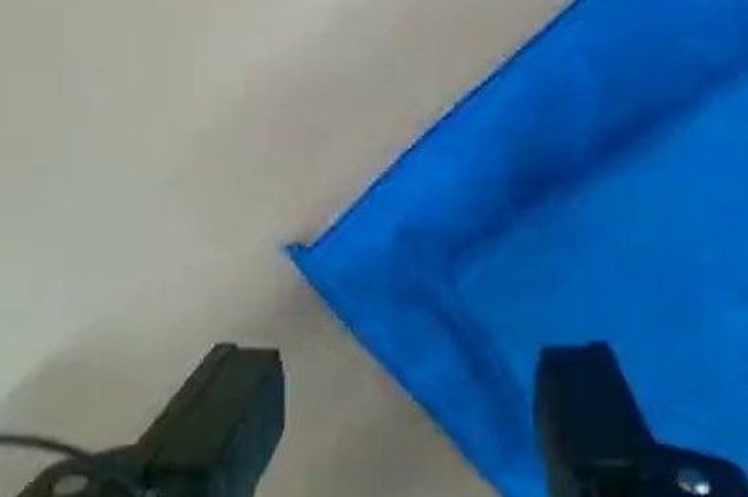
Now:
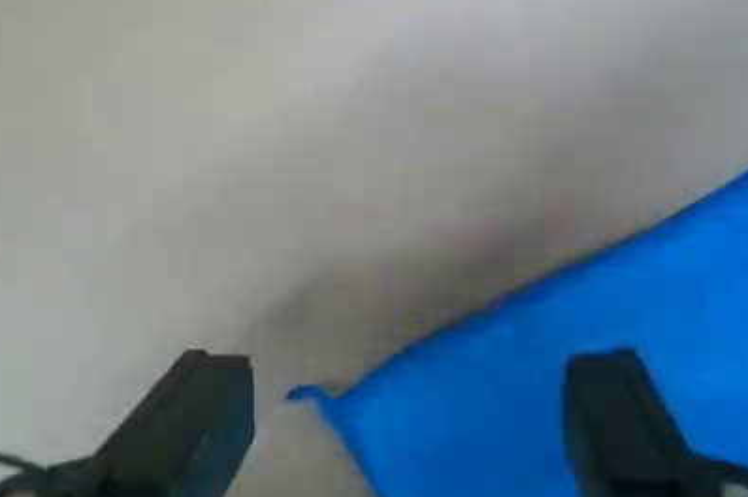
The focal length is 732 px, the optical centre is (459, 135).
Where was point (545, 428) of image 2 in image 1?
[413, 256]
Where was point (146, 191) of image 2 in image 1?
out of view
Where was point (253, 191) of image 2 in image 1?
[41, 18]
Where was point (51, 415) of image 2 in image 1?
out of view
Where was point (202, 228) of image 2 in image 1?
out of view
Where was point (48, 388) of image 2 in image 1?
out of view
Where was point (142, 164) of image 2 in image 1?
out of view
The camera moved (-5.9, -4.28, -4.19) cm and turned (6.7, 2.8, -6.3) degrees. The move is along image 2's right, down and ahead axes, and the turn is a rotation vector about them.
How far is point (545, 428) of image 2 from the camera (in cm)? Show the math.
In image 1: (413, 256)
Lens distortion: small
Without the rotation = (413, 256) rotated by (-6.7, -2.8, 6.3) degrees = (357, 339)
Disparity in x = 357 - 545 = -188 px
Pixels from centre = 357 - 459 = -102 px
Depth = (focal length * move right - pixels from centre * move ahead) / disparity = (732 * (-5.9) - (-102) * (-4.19)) / (-188) = (-4318.8 - 427.38) / (-188) = -4746.18 / (-188) = 25.2 cm
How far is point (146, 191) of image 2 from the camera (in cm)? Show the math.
In image 1: out of view, so can't triangulate
Estimated depth ≈ 25.2 cm
